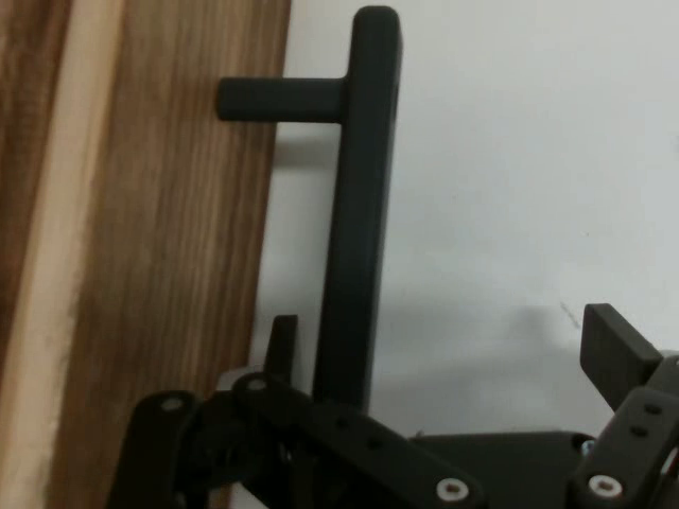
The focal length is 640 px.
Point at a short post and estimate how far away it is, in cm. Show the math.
Location: (278, 99)
Opposite edges: (215, 99), (340, 101)
Apparent size = √((340 - 215)² + (101 - 99)²) = 125 px
Real size ≈ 3.8 cm
Distance = focal length · real size / apparent size = 640 · 3.8 / 125 = 19.5 cm
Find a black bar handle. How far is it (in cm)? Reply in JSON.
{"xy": [355, 212], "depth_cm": 17.3}
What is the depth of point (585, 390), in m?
0.216
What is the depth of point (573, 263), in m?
0.224
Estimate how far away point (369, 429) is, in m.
0.111
